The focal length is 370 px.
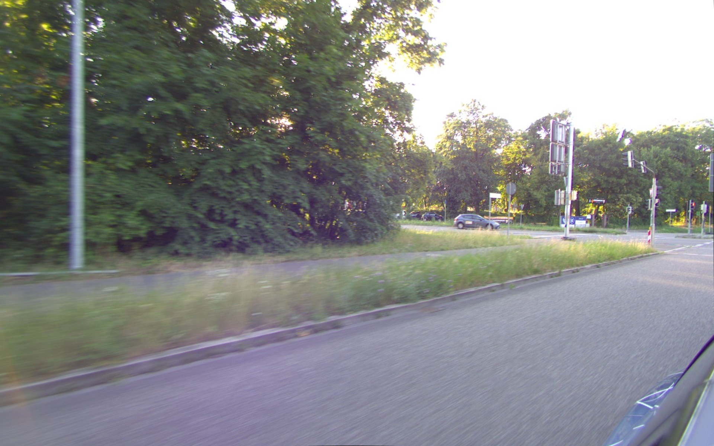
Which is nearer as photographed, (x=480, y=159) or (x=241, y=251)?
(x=241, y=251)

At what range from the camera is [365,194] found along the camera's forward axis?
14.1 m

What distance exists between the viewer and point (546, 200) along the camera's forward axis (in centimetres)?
4833

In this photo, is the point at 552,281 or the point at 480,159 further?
the point at 480,159

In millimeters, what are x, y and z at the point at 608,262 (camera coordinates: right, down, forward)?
(8421, 1402, 12129)

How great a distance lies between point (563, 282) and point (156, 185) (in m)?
10.1

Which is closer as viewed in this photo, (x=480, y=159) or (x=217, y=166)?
(x=217, y=166)

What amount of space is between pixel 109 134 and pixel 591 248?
46.4 ft

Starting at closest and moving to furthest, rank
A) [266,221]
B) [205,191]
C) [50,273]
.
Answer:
[50,273] < [205,191] < [266,221]

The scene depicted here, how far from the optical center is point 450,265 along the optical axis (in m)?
7.41

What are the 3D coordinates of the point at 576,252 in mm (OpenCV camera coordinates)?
(7062, 1029, 11622)

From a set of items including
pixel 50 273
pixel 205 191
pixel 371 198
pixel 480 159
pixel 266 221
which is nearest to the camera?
pixel 50 273

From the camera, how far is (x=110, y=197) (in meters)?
8.97

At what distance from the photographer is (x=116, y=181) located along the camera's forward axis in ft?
28.3

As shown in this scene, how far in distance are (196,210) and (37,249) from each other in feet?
11.0

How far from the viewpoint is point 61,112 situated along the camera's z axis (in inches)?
322

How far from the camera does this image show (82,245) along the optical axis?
8174 millimetres

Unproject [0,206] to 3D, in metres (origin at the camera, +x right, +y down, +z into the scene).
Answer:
(-8.49, -0.28, 8.92)

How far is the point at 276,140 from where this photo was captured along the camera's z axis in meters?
11.5

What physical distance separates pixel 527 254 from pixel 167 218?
29.7 feet

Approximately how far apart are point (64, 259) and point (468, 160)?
4711cm

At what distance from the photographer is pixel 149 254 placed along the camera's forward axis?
29.0ft

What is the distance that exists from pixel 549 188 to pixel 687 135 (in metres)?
30.7
